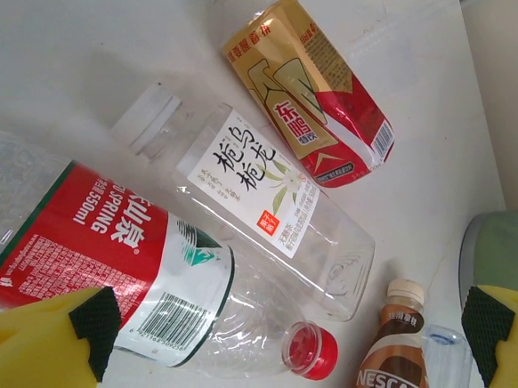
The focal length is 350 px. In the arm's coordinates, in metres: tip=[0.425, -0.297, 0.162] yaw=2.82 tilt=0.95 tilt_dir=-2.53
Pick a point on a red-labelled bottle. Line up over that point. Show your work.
Red-labelled bottle: pixel (104, 245)
Going straight down, the gripper lands at: (171, 291)
Offset right in the picture ≈ -0.030 m
Offset up in the picture ≈ 0.020 m
Picture right, in the arm's axes = (cos(yaw), sin(yaw)) = (cos(2.82), sin(2.82)) = (-0.949, 0.316)
Picture up, in the arm's axes = (-sin(yaw), cos(yaw)) = (-0.316, -0.949)
Move = offset right * picture right + offset up * picture up = -0.030 * (-0.949, 0.316) + 0.020 * (-0.316, -0.949) = (0.022, -0.028) m
New position = tip + move = (0.425, -0.297) + (0.022, -0.028) = (0.447, -0.325) m
Length of the move = sqrt(0.022^2 + (-0.028)^2) = 0.036 m
Already lined up (within 0.02 m)? 0.036 >= 0.02, so no
